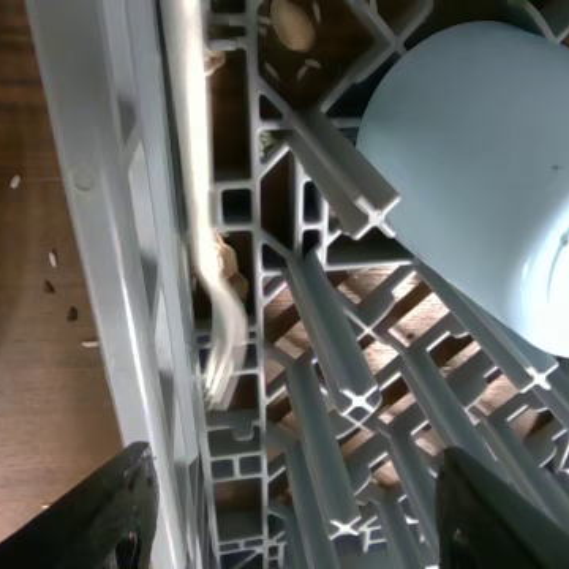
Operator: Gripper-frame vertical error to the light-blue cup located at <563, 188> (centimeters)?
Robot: up: 4.6 centimeters
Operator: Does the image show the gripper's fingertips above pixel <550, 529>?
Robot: yes
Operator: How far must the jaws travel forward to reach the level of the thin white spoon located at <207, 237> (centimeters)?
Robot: 10.9 centimeters
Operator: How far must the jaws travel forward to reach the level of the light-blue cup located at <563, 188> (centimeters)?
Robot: 3.0 centimeters
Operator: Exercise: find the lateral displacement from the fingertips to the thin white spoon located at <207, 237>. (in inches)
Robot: left: 1.2 inches
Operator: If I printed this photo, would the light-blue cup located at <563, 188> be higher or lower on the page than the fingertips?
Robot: higher
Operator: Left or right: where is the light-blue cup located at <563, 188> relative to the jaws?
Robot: right
